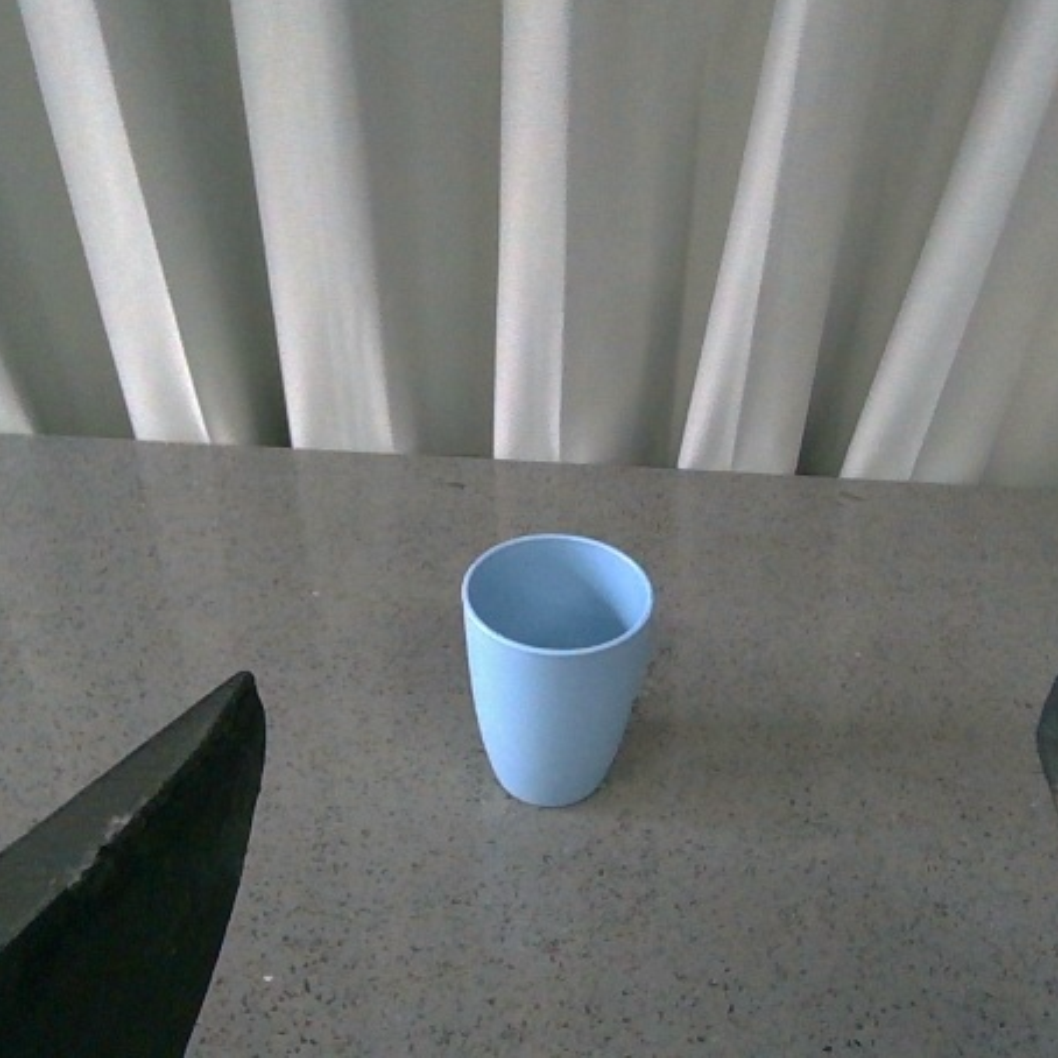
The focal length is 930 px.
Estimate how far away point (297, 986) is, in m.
0.343
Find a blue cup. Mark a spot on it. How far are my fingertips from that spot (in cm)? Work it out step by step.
Where the fingertips would meet: at (637, 708), depth ≈ 10.2 cm
Blue cup: at (558, 665), depth ≈ 34.9 cm
Forward = object depth − fingertip depth = 34.9 − 10.2 = 24.7 cm
Right of the fingertips ≈ -0.8 cm
Down from the fingertips ≈ 3.6 cm
Distance = √(forward² + right² + down²) = √(24.7² + (-0.8)² + 3.6²) = 25.0 cm
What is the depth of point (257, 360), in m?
0.687
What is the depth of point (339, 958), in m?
0.353
